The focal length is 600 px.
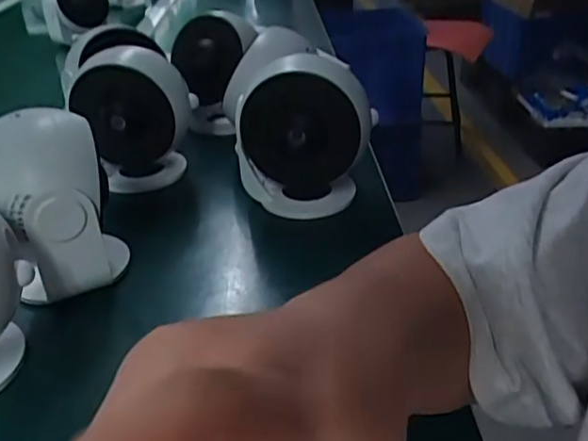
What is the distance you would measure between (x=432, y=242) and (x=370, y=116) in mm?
266

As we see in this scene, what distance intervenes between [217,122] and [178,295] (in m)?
0.33

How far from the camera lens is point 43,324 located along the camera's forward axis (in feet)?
1.45

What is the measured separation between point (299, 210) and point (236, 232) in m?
0.06

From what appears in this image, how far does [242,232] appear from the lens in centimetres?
54.2

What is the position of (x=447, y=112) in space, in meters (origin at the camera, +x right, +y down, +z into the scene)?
(0.574, -0.404, 2.261)

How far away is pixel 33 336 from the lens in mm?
431

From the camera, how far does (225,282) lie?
46.9 centimetres

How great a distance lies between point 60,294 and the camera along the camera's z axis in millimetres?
444

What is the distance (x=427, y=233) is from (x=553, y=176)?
66mm

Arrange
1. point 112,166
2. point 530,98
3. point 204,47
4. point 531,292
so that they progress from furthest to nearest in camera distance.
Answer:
point 530,98 → point 204,47 → point 112,166 → point 531,292

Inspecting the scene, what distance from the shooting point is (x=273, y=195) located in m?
0.57

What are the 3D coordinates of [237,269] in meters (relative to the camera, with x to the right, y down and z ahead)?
(-0.045, 0.039, 0.485)

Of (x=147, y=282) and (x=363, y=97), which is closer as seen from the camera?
(x=147, y=282)

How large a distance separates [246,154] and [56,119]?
18.3 centimetres

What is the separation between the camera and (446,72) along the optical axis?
2.15 meters

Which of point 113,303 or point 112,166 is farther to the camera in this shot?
point 112,166

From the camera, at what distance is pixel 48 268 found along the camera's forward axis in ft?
1.41

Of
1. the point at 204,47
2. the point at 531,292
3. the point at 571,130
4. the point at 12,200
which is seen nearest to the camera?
the point at 531,292

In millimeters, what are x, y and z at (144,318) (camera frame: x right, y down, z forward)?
(-113, 74, 458)

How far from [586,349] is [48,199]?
0.33 metres

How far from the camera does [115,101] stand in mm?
600

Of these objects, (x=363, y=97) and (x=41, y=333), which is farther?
(x=363, y=97)
